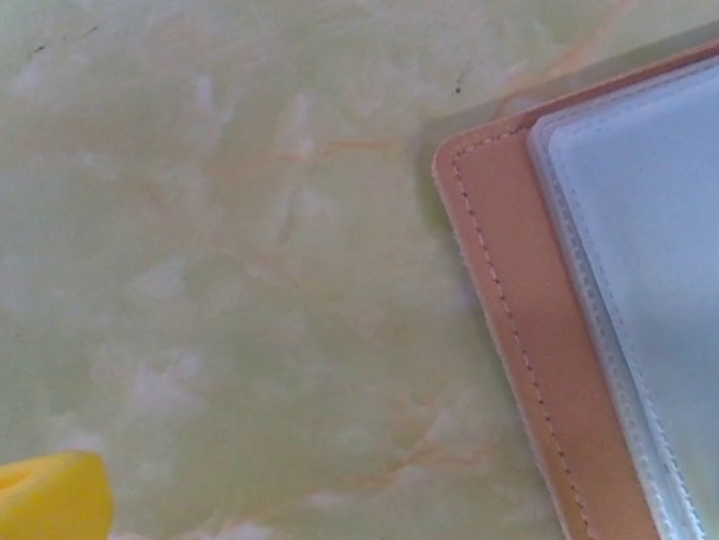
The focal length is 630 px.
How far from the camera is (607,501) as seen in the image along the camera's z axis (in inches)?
3.98

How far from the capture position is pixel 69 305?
0.12 m

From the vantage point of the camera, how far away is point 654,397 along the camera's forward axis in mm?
98

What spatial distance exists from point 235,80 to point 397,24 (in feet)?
0.10

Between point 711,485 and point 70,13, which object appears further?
point 70,13

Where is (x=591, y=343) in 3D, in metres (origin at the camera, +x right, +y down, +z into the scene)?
(0.039, 0.012, 0.101)

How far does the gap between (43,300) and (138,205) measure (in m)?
0.03

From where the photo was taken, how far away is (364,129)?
11.3 cm

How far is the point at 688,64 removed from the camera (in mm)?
101

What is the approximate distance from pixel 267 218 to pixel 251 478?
47 mm

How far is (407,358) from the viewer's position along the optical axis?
0.360ft

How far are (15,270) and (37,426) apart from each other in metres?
0.03

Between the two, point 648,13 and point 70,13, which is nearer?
point 648,13

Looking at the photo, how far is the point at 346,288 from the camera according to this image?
0.368ft

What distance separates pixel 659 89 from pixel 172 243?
91 mm

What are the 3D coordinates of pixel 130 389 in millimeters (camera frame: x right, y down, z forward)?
(-42, 22, 120)

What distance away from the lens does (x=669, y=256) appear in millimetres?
98

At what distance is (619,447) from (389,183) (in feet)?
0.19

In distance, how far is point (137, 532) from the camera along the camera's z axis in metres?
0.12

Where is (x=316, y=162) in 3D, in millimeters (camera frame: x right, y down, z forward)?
(-8, -20, 114)

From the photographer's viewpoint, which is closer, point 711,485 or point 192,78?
point 711,485
